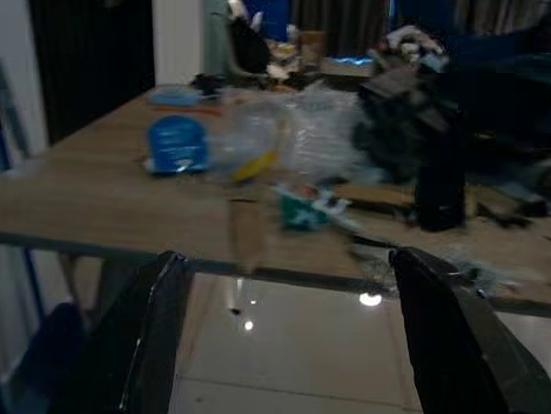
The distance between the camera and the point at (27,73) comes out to 100.2 centimeters.
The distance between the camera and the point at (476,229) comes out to 45.4 centimeters.
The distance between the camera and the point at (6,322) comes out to 95.5 centimeters.
